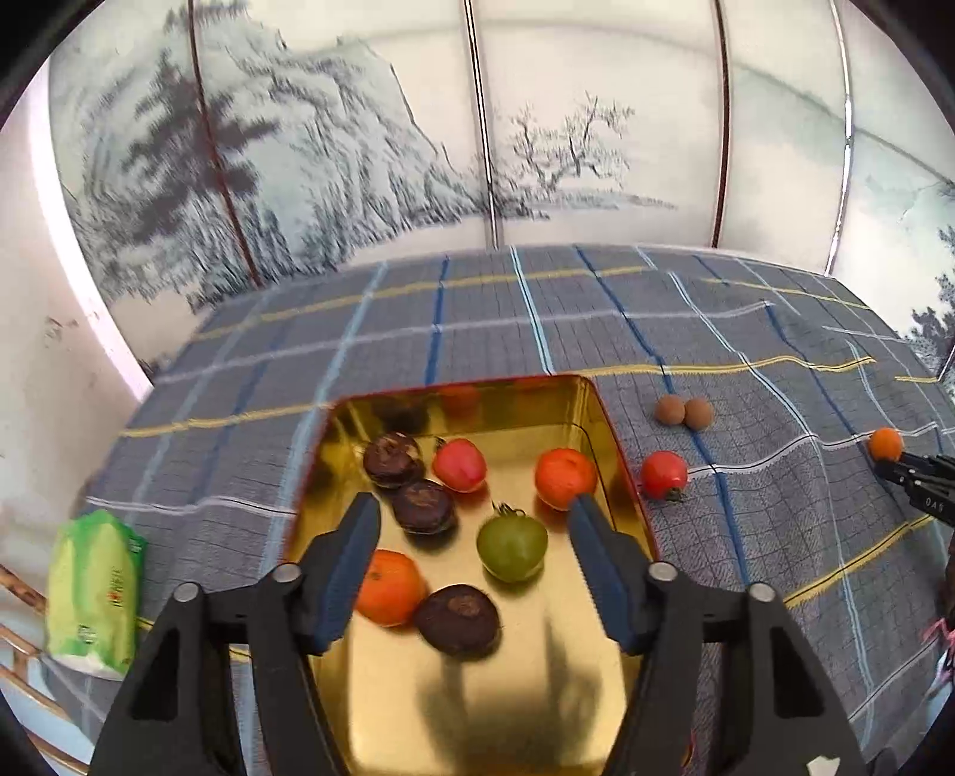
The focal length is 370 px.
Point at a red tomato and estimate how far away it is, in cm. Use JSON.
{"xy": [459, 464], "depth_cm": 22.2}
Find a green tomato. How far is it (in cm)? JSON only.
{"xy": [512, 540], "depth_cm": 17.6}
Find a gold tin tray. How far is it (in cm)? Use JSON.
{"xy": [542, 707], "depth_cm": 13.5}
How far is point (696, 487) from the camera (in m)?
0.212
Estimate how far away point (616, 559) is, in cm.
7.2
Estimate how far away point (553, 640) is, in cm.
16.2
